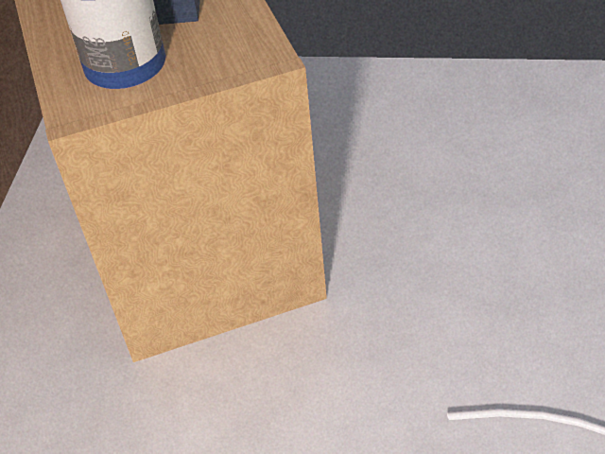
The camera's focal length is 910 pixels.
### What is the depth value of the point at [553, 74]? Measure in cm.
106.0

### What is the depth value of the point at [55, 5]? Measure in cm.
74.2

### What is the depth value of the point at [263, 295]? Measure in cm.
83.0

### What is the depth value of the point at [200, 320]? Measure in cm.
82.4

### What is the depth value of the point at [162, 87]? Measure in cm.
65.9

